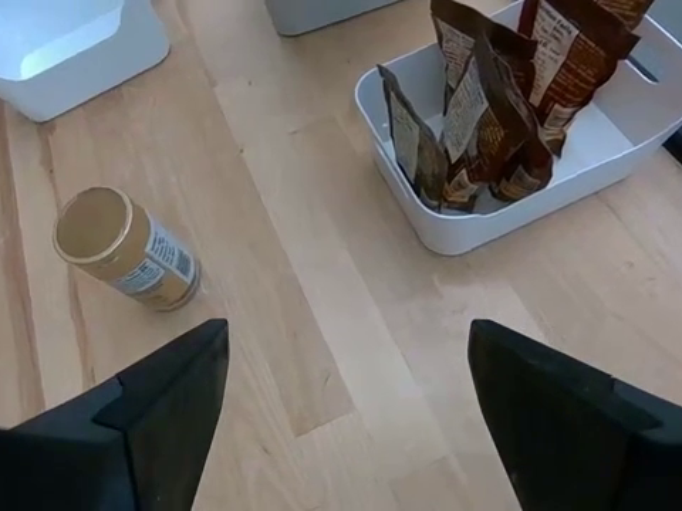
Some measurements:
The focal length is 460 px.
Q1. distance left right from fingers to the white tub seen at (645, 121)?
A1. right by 23.5 centimeters

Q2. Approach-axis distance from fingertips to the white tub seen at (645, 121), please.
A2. about 24.8 centimeters

